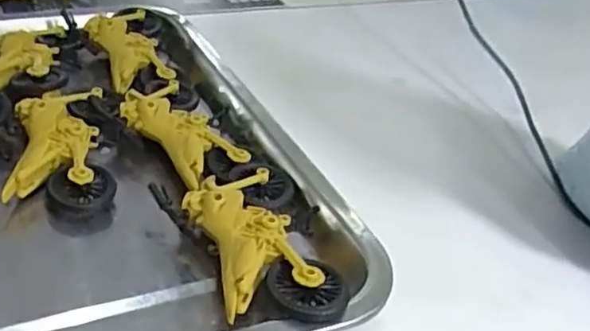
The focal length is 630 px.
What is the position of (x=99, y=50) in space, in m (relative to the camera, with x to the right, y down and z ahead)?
(-0.145, -0.086, 0.455)

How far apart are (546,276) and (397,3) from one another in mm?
351

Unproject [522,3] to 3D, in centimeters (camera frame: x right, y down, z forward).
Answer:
(24.0, -17.5, 73.3)

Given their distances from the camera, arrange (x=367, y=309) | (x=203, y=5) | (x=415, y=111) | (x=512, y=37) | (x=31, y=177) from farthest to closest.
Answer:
(x=512, y=37), (x=203, y=5), (x=415, y=111), (x=31, y=177), (x=367, y=309)

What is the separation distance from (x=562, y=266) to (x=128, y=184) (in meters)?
0.254

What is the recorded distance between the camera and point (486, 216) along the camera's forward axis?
1.359ft

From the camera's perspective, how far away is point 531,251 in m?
0.395

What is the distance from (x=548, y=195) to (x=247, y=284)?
23.9cm

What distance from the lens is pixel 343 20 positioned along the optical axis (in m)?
0.613

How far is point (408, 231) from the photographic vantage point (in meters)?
0.406

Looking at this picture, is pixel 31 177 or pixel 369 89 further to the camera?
pixel 369 89

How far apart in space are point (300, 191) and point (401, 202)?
0.085 m

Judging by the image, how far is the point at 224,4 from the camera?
23.34 inches

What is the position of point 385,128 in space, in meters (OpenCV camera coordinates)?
(0.064, -0.027, 0.477)

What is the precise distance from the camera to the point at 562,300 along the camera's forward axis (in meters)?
0.370

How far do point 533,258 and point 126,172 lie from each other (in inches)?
9.58

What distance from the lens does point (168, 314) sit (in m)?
0.299

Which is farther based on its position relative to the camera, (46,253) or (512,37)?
(512,37)

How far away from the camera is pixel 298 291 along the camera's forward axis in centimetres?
29.5

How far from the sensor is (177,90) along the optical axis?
422 millimetres

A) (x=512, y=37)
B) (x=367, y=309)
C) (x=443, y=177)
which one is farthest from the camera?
(x=512, y=37)

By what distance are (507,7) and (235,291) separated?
562 millimetres

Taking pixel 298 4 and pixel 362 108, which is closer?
pixel 362 108
